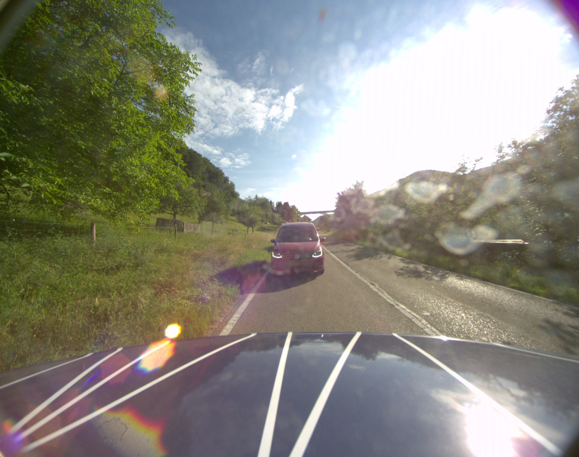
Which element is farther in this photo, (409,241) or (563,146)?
(409,241)

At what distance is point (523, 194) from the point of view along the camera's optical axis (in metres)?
6.57

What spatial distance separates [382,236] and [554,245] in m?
10.3

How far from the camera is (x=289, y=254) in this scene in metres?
6.27

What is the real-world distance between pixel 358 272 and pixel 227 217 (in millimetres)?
20435

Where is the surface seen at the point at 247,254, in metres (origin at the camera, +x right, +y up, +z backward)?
(-2.35, -1.27, -10.97)

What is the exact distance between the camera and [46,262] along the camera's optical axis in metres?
4.56

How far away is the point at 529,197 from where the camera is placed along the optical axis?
21.4 feet

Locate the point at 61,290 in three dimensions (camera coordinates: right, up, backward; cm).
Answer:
(-439, -114, -390)

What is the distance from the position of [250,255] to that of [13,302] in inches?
320

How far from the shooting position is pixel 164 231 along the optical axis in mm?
14650

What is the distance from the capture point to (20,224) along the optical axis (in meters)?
7.44

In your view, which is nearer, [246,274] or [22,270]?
[22,270]

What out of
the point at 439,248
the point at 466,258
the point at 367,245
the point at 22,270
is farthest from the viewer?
the point at 367,245

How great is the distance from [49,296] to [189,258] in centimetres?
373

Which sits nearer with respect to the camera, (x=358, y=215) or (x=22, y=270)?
(x=22, y=270)

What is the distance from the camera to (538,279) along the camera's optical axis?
6018 millimetres

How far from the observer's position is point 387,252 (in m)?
11.6

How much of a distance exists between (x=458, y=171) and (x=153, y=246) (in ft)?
75.0

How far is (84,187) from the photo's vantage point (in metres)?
6.41

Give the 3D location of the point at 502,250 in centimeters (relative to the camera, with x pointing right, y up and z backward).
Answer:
(895, -81, -859)

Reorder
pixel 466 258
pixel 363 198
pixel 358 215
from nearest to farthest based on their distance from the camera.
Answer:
pixel 466 258
pixel 358 215
pixel 363 198

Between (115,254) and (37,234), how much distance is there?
7.26 feet
